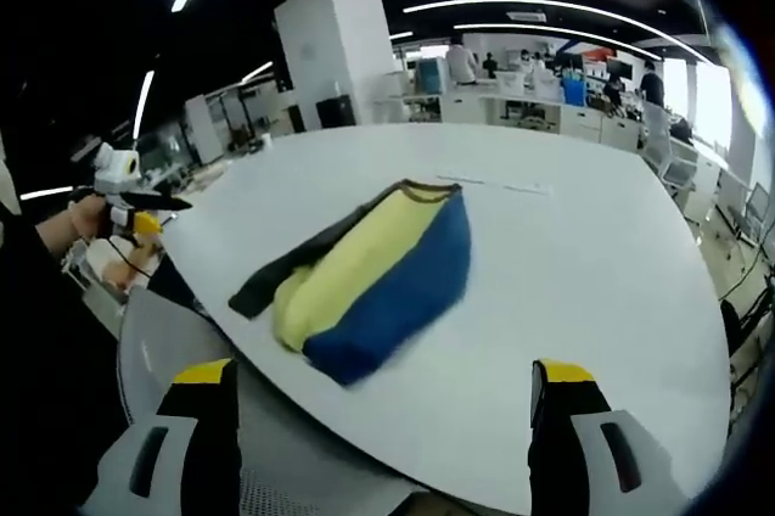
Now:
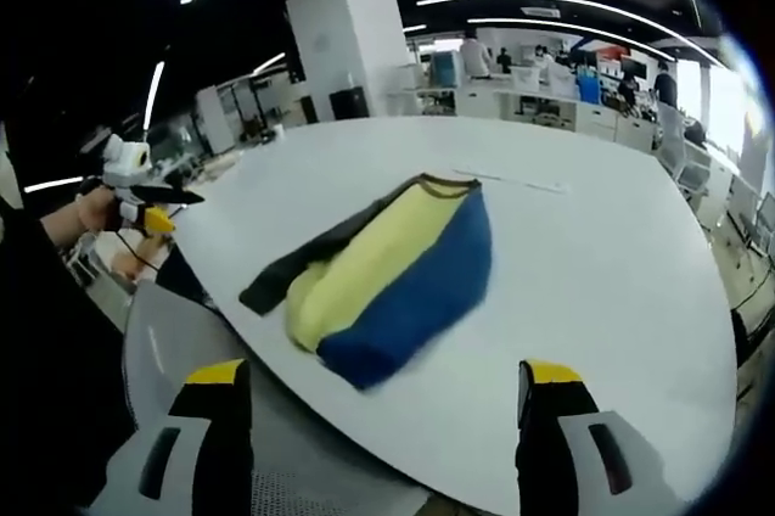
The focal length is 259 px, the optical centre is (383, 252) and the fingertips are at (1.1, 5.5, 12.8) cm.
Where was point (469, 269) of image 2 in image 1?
[448, 269]
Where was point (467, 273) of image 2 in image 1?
[447, 273]
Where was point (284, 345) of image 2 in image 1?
[271, 346]
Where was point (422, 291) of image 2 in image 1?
[403, 291]
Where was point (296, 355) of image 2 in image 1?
[283, 356]
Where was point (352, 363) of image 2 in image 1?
[336, 361]
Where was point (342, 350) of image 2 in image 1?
[327, 349]
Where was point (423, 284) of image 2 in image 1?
[405, 284]
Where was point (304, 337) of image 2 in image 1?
[290, 338]
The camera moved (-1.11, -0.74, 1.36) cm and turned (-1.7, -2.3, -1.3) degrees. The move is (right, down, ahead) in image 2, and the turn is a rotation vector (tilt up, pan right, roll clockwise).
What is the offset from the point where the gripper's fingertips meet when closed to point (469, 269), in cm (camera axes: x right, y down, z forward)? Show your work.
In image 1: (448, 269)
Lens distortion: too large to triangulate
Estimated depth ~ 32.8 cm
Right of the camera ~ 11.3 cm
Down from the camera ~ 2.3 cm
Offset = (right, down, depth) - fingertips = (11.3, 2.3, 32.8) - (1.1, 5.5, 12.8) = (10.2, -3.2, 20.0) cm
Between the fingers? no
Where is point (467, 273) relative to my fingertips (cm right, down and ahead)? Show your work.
In image 1: (447, 273)
Lens distortion: small
Without the rotation = (447, 273) rotated by (1.7, 2.3, 1.3) degrees = (458, 267)
Disparity in x = 458 - 467 = -9 px, too small to triangulate
Estimated depth ~ 32.5 cm
Right of the camera ~ 11.0 cm
Down from the camera ~ 2.8 cm
Offset = (right, down, depth) - fingertips = (11.0, 2.8, 32.5) - (1.1, 5.5, 12.8) = (9.9, -2.7, 19.7) cm
Between the fingers? no
